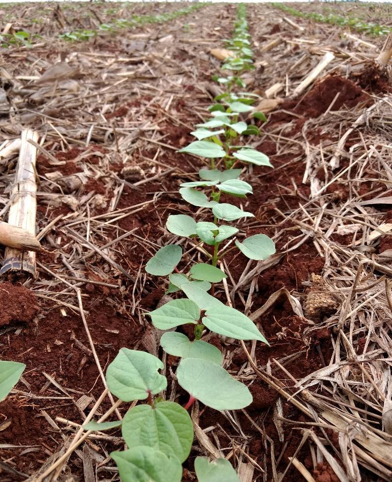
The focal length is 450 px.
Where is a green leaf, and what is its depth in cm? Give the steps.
Location: (211, 385)
Edges: (178, 366), (248, 404)
Span in pixels = sqrt((248 - 178)^2 + (404 - 366)^2) = 80 px
True span: about 6.0 cm
Depth = focal length * true span / span in pixels = 450 * 6.0 / 80 = 33.8 cm
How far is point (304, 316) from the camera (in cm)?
43.2
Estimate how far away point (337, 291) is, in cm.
43.7
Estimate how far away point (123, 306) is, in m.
0.46
